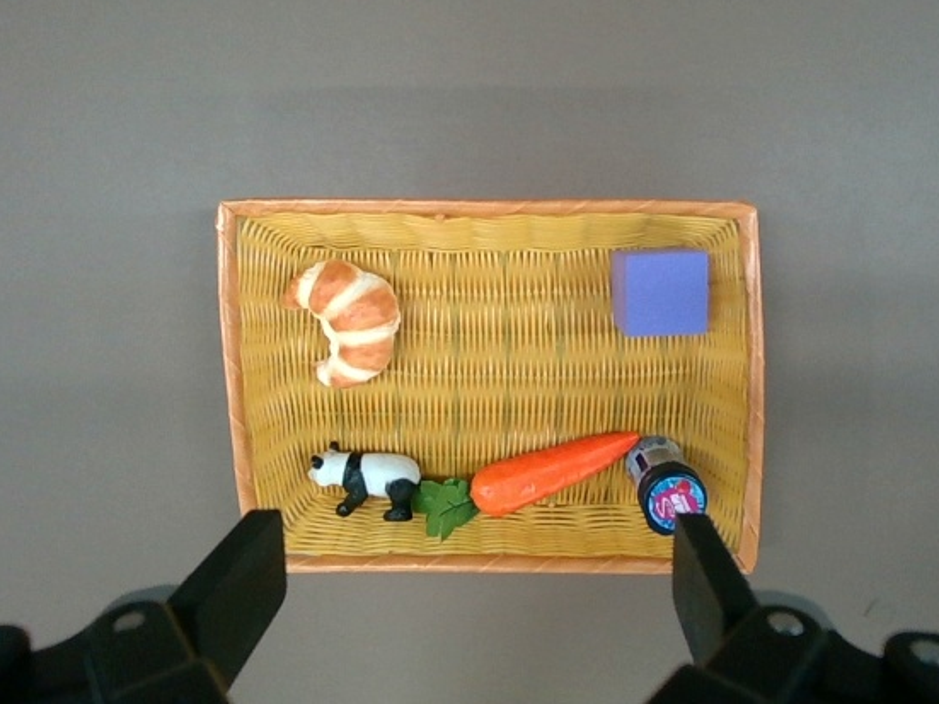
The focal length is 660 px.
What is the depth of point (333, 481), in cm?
52.9
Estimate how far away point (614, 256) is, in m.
0.522
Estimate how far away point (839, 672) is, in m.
0.099
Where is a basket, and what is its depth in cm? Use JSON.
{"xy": [512, 362], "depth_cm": 54.8}
